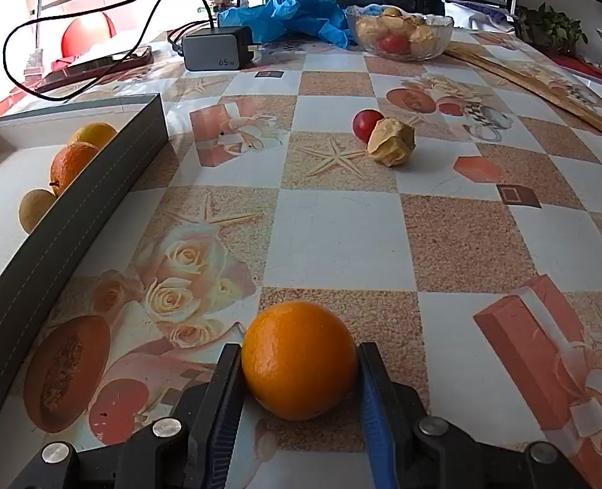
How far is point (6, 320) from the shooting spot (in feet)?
0.371

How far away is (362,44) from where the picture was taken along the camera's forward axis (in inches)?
14.60

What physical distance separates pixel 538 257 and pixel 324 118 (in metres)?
0.167

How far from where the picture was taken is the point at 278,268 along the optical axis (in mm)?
157

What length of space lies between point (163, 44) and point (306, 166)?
408 mm

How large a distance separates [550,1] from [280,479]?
233.4 centimetres

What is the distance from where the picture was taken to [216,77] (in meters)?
0.334

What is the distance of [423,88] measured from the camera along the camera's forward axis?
1.004 feet

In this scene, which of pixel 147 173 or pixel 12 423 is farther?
pixel 147 173

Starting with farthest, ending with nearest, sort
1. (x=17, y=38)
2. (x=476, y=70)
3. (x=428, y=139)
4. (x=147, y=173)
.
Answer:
(x=17, y=38), (x=476, y=70), (x=428, y=139), (x=147, y=173)

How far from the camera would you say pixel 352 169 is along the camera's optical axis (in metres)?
0.209

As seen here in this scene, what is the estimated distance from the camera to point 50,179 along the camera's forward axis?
17.0cm

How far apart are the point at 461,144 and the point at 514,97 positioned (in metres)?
0.147

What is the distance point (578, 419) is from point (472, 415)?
0.046 metres

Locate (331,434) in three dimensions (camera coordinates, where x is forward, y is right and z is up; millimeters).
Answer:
(107, 10, -59)

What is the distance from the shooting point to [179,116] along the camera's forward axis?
0.884 ft

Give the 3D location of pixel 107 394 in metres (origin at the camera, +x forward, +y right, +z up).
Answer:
(0.114, -0.068, -0.053)

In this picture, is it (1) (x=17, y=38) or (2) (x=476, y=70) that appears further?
(1) (x=17, y=38)

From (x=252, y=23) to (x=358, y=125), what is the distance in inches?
10.06

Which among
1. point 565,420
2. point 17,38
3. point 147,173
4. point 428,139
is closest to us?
point 565,420

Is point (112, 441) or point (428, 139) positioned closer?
point (112, 441)

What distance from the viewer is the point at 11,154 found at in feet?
0.835

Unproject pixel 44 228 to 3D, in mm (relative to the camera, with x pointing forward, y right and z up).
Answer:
(134, -108, 8)
